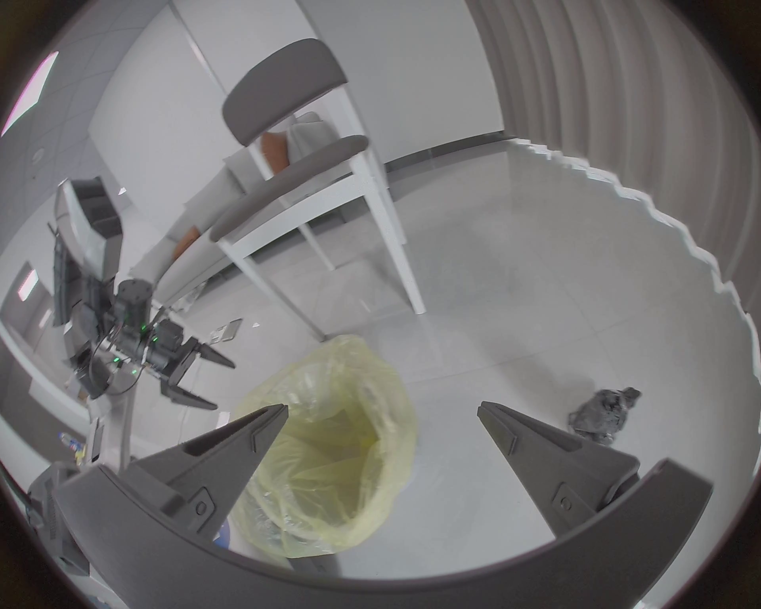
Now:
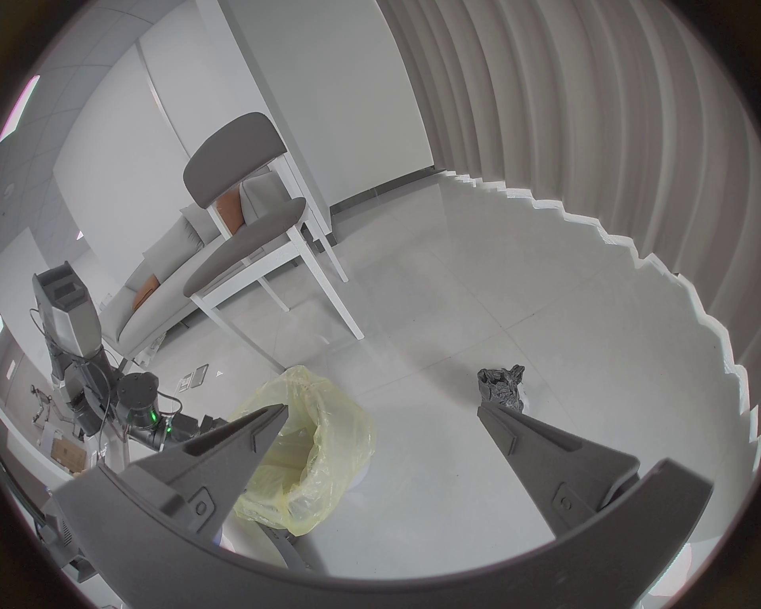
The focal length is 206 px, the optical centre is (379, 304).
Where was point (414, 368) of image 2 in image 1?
[485, 362]
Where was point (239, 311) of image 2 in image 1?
[280, 265]
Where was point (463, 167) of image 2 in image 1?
[539, 136]
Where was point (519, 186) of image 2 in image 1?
[603, 168]
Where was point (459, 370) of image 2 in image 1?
[543, 375]
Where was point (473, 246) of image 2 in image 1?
[557, 224]
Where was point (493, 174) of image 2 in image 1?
[574, 150]
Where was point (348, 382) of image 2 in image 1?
[400, 364]
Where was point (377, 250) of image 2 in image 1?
[440, 213]
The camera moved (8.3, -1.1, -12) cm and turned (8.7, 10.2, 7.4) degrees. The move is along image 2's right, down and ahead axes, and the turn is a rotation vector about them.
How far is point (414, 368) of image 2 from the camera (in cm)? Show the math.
In image 1: (485, 362)
Lens distortion: too large to triangulate
Estimated depth: about 55.6 cm
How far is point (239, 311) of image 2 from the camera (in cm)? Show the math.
In image 1: (280, 265)
Lens distortion: too large to triangulate
Estimated depth: about 123.7 cm
